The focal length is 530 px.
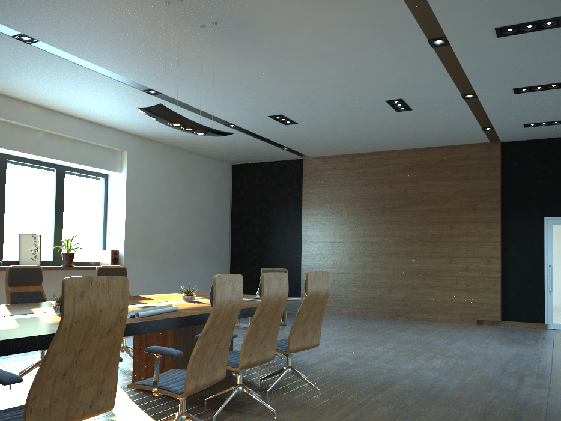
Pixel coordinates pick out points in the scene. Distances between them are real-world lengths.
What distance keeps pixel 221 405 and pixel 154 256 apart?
24.9 feet

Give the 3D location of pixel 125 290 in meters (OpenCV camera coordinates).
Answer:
(-0.80, 0.42, 2.74)

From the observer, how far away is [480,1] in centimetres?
516

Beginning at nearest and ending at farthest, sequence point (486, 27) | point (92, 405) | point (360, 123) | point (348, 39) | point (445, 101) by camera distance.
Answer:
point (92, 405), point (486, 27), point (348, 39), point (445, 101), point (360, 123)

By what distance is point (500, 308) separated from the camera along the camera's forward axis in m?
10.5

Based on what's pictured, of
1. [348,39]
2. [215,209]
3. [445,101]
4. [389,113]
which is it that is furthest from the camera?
[215,209]

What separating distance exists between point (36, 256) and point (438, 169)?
8.04 metres

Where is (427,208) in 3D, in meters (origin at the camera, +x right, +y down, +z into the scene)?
(3.13, -0.05, 11.35)

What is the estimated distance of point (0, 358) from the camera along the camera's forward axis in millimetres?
6284

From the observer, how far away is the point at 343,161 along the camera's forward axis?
40.6ft

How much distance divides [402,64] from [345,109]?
6.79 feet

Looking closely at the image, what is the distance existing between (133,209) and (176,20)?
5771mm

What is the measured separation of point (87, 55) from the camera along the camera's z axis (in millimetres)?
6711

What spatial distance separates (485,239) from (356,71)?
5392mm

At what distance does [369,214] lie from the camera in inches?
471

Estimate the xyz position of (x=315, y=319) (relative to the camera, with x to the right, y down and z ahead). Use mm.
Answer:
(326, 1033, 4978)

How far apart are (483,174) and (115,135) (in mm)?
7377

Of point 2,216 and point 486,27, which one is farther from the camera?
point 2,216

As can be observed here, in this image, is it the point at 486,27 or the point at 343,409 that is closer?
the point at 343,409

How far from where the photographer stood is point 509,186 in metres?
10.7

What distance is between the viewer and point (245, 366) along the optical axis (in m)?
3.99

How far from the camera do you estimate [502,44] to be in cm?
614

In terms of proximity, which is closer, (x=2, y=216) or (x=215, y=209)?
(x=2, y=216)
